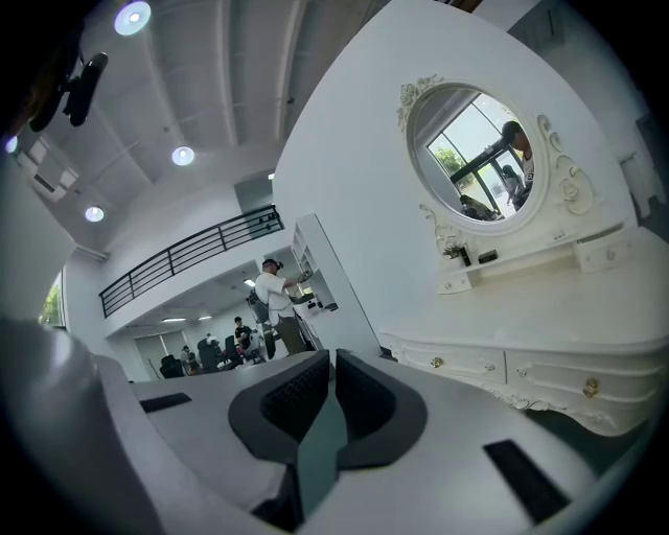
pixel of the drawer fronts: column 465, row 365
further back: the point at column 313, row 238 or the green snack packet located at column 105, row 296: Not in view.
